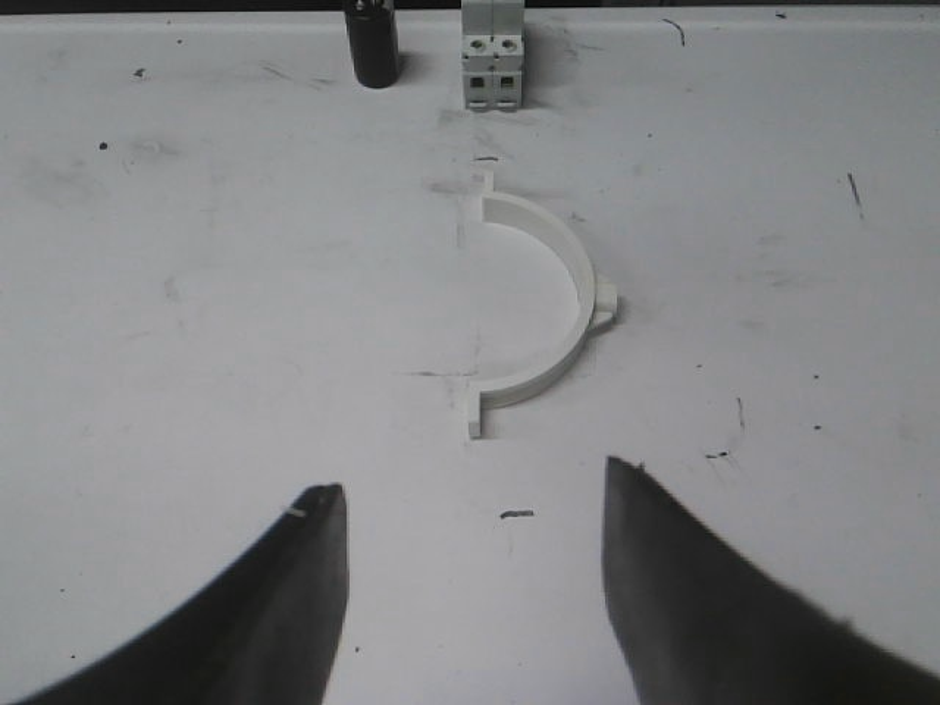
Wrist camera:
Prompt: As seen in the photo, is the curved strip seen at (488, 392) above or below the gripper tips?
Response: above

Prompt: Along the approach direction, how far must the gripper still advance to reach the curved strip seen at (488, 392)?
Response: roughly 8.6 in

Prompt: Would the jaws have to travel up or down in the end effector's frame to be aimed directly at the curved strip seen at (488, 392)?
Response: down

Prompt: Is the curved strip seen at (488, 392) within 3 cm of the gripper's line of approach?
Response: no

